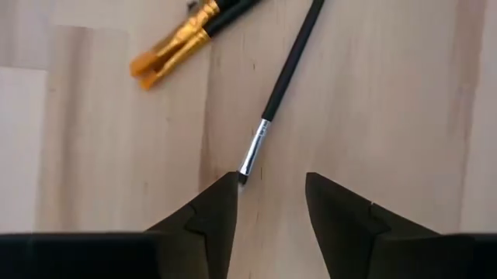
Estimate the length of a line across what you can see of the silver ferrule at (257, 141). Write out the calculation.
True size ≈ 3.2 cm
Endpoints: (243, 173), (267, 120)
Size in pixels = √((267 - 243)² + (173 - 120)²) = 58 px
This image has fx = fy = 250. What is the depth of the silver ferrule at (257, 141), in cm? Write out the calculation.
Distance = focal length · true size / size in pixels = 250 · 3.2 / 58 = 13.8 cm
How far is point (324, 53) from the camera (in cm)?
13.8
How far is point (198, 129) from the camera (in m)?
0.141
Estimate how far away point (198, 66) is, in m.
0.141
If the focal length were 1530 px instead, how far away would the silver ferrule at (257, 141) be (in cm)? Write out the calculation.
Distance = focal length · true size / size in pixels = 1530 · 3.2 / 58 = 84.4 cm
